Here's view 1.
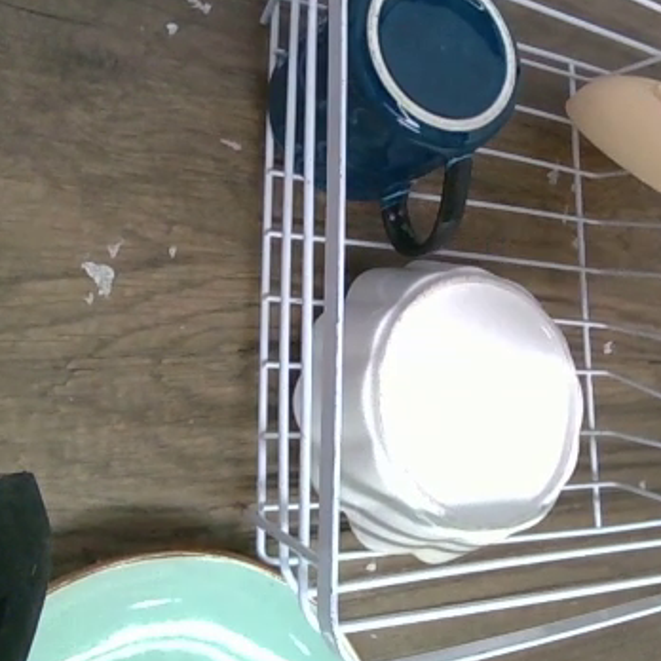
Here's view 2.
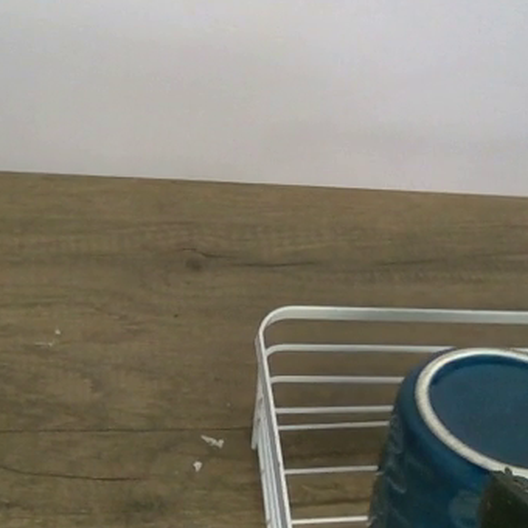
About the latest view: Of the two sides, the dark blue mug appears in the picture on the right.
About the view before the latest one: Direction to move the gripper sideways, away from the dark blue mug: left.
